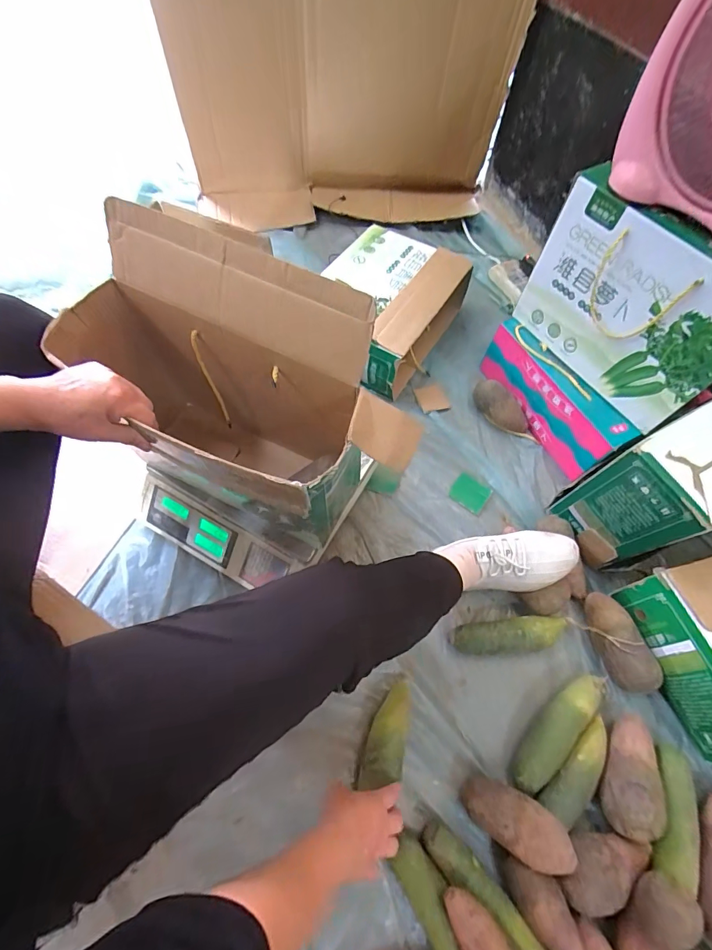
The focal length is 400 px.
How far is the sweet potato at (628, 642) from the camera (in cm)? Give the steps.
Endpoints: (590, 593), (650, 693)
True span ≈ 19.0 cm
Span in the image = sqrt((650 - 590)^2 + (693 - 593)^2) = 117 px
Depth = focal length * true span / span in the image = 400 * 19.0 / 117 = 65.0 cm
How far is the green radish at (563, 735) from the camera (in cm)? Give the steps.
Endpoints: (592, 674), (517, 788)
True span ≈ 20.5 cm
Span in the image = sqrt((592 - 517)^2 + (788 - 674)^2) = 136 px
Depth = focal length * true span / span in the image = 400 * 20.5 / 136 = 60.3 cm
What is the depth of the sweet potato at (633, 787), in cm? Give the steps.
Endpoints: (622, 716), (641, 844)
True span ≈ 18.0 cm
Span in the image = sqrt((641 - 622)^2 + (844 - 716)^2) = 129 px
Depth = focal length * true span / span in the image = 400 * 18.0 / 129 = 55.8 cm
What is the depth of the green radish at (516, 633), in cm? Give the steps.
Endpoints: (449, 640), (564, 632)
True span ≈ 18.9 cm
Span in the image = sqrt((564 - 449)^2 + (640 - 632)^2) = 115 px
Depth = focal length * true span / span in the image = 400 * 18.9 / 115 = 65.7 cm
